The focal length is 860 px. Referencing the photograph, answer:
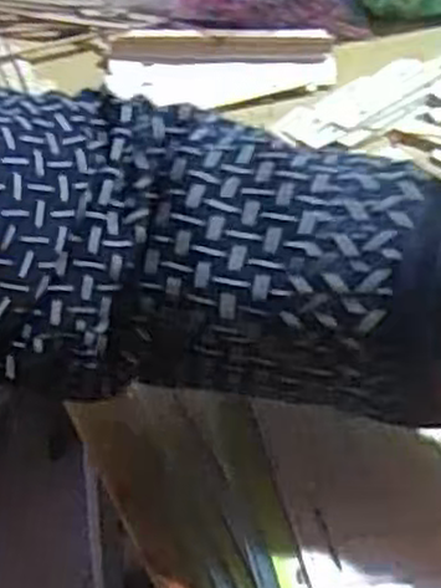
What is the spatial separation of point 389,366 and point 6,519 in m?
1.119

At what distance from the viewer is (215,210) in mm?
300

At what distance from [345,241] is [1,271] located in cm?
11.4

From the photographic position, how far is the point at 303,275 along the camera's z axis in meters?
0.289

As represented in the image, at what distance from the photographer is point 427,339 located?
0.909ft

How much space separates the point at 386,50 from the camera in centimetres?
80.6

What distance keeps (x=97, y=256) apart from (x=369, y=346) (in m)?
0.098

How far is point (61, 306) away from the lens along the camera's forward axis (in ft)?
0.986

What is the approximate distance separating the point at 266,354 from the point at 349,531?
0.273 ft

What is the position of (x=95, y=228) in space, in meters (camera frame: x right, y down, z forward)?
(-0.044, -0.023, 0.300)

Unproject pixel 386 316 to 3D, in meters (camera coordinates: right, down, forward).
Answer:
(0.053, 0.007, 0.281)

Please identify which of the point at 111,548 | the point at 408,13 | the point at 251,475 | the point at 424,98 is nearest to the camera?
the point at 251,475

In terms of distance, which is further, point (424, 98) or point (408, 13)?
point (408, 13)

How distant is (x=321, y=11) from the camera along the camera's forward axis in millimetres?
801

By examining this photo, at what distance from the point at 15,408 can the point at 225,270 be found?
1.087m

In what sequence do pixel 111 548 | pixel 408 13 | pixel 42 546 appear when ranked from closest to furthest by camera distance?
pixel 408 13 → pixel 111 548 → pixel 42 546

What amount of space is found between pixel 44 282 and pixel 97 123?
6.8cm

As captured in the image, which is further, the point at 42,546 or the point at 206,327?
the point at 42,546

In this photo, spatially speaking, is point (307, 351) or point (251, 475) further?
point (251, 475)

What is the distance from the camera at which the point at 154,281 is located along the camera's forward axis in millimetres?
305

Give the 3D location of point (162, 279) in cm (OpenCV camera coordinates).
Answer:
(-2.1, -0.6, 30.3)

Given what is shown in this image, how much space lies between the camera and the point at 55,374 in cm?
32.4

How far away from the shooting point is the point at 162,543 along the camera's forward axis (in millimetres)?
383
